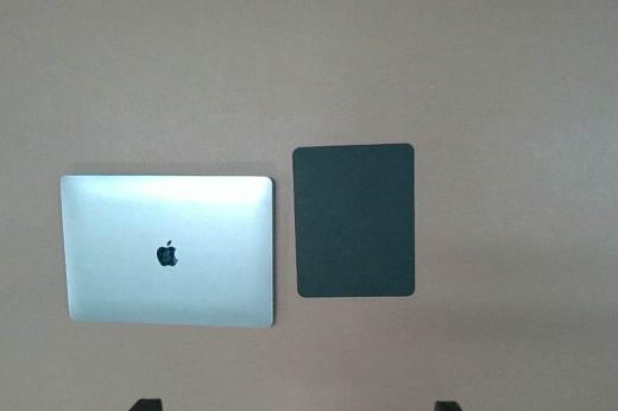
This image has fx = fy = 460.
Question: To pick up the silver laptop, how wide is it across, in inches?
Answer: I'd estimate 8.3 inches.

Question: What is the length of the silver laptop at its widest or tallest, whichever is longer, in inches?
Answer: Roughly 12.0 inches.

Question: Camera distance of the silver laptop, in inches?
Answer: Close to 25.8 inches.

